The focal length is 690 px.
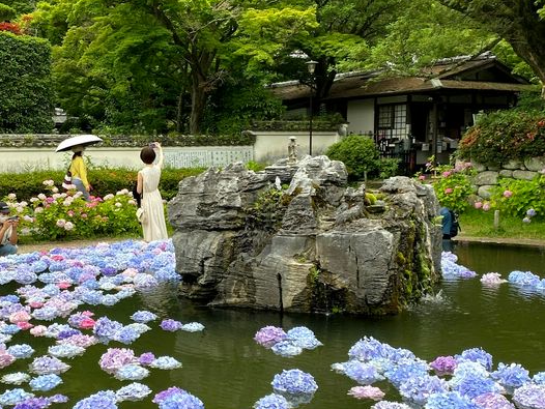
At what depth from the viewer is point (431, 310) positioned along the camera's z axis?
6109mm

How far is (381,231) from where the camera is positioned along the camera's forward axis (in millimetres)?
5817

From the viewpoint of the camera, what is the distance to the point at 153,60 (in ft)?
81.7

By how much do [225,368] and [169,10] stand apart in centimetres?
2066

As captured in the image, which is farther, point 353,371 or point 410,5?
point 410,5

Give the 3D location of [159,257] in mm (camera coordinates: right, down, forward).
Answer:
(-1346, 626, 8082)

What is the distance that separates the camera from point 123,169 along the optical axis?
62.9ft

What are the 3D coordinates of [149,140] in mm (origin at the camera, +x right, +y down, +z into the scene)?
(-3848, -2002, 21554)

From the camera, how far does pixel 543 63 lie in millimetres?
18963

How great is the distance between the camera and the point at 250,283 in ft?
20.0

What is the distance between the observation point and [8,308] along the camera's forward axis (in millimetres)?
5828

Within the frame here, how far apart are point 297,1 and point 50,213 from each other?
15148 mm

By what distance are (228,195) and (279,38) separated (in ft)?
62.0

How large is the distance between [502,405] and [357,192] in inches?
117

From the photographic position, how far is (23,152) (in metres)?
19.6

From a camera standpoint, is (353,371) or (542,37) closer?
(353,371)

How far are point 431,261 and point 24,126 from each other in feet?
61.7

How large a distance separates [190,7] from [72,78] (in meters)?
5.85

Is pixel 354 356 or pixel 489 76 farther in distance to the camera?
pixel 489 76

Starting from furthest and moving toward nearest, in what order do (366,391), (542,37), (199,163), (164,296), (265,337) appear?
(199,163) → (542,37) → (164,296) → (265,337) → (366,391)

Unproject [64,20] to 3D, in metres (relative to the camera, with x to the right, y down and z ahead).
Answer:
(-8.11, -7.18, 26.92)

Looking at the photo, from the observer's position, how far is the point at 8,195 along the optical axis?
47.3ft

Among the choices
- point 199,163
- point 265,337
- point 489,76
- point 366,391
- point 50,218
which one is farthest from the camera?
point 489,76
